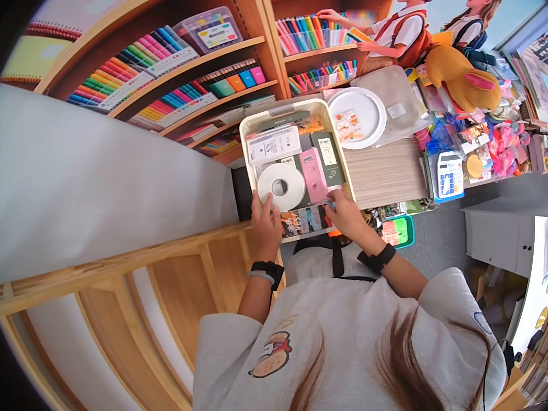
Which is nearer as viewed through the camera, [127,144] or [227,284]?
[127,144]

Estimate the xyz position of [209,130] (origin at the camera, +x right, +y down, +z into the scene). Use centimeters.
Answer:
(-26.3, -29.6, 77.8)

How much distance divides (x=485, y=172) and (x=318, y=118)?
26.13 inches

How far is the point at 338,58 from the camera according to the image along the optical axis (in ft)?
1.446

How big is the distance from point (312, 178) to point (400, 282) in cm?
32.2

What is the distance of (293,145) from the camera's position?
1.708ft

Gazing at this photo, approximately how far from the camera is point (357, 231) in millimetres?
378

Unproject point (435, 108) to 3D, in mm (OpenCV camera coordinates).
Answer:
(487, -303, 454)

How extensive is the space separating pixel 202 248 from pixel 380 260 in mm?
390

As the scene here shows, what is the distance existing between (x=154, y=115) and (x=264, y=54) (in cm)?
37.7

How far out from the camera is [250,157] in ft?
1.824

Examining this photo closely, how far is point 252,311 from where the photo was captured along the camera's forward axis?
1.259 feet

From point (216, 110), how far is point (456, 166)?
32.13 inches

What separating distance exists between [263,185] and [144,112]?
1.385ft

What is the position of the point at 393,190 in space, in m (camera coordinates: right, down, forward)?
(0.360, -0.045, 0.564)

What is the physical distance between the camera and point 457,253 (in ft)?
3.814

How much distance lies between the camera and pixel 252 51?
0.372m

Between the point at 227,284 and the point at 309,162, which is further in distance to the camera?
the point at 227,284

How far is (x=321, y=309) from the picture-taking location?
26.5 cm

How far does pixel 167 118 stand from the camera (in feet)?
1.861
